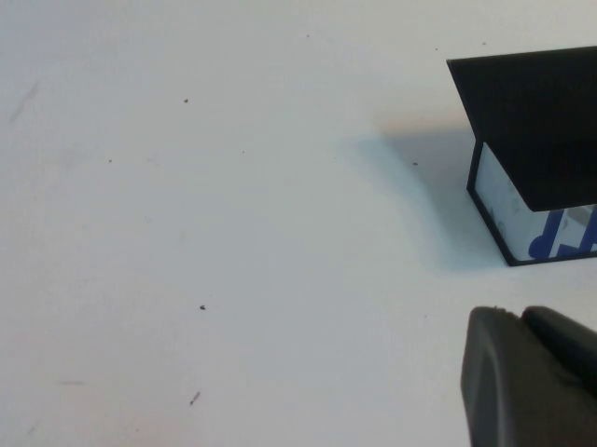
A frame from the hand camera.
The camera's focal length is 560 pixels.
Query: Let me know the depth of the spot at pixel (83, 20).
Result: ~57.3 cm.
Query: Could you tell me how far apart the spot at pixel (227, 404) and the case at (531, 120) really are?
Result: ~21.4 cm.
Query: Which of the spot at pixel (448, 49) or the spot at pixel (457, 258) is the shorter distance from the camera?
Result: The spot at pixel (457, 258).
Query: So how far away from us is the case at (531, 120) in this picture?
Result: ~30.4 cm.
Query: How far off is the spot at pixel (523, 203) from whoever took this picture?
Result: ~27.8 cm.
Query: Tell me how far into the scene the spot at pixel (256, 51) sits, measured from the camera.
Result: ~49.7 cm.
